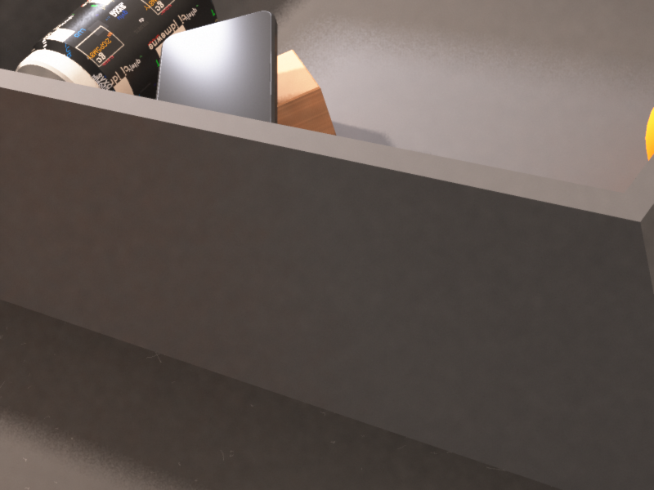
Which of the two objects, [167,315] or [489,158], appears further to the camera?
[489,158]

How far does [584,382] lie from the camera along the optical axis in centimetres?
59.1

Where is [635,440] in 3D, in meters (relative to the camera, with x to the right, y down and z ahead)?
(0.123, 0.078, 0.597)

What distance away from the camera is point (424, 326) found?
2.072 feet

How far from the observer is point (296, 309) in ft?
2.244

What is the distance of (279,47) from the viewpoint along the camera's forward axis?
0.999 m

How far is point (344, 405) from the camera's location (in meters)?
0.717

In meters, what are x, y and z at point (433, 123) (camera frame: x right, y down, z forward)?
(0.063, -0.071, 0.884)

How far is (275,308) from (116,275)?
111mm

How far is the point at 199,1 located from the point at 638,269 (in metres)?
0.510

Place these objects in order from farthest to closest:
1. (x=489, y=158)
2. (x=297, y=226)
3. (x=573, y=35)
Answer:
(x=573, y=35)
(x=489, y=158)
(x=297, y=226)

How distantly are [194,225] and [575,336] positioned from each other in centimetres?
19.7

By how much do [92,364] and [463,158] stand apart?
23.7cm

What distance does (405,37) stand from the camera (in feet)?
3.169

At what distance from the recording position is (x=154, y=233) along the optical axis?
714 millimetres

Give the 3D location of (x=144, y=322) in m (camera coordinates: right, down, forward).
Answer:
(-0.095, 0.041, 0.784)

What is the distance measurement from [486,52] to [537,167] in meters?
0.127

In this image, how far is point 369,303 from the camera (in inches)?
25.38

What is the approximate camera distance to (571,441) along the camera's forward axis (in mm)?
624

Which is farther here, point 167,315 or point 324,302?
point 167,315

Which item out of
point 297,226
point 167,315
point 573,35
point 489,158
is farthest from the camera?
point 573,35

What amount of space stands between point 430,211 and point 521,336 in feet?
0.211
